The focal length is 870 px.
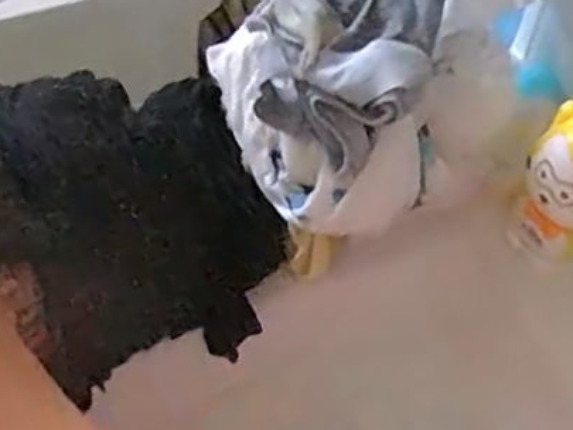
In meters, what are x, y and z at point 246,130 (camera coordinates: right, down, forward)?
(-0.028, -0.061, 0.624)

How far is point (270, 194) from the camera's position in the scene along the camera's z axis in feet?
2.015

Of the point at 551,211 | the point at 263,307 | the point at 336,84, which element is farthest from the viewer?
the point at 263,307

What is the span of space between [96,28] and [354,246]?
87.4cm

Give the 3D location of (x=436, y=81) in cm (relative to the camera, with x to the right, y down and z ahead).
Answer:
(10.3, -9.2, 59.3)

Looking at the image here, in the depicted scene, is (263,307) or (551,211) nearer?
(551,211)

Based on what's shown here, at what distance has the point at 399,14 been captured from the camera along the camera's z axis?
541 millimetres

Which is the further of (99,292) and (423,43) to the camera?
(99,292)

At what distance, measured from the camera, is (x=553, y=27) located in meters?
0.713

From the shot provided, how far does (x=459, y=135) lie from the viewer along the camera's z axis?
1.979 ft

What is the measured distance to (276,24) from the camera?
21.91 inches

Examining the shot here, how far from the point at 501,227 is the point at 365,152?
0.501 ft

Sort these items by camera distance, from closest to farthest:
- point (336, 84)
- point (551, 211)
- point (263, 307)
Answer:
point (336, 84)
point (551, 211)
point (263, 307)

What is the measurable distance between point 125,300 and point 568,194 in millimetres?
326

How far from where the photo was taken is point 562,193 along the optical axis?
577mm

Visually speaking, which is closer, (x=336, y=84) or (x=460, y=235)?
(x=336, y=84)

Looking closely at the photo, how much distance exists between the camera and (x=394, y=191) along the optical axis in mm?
579

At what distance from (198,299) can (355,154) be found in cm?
19.0

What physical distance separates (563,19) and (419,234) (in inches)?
8.81

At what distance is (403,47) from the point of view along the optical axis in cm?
52.0

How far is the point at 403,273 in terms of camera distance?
0.666m

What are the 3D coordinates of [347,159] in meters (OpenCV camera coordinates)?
(0.039, -0.036, 0.560)

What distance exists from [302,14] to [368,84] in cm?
6.5
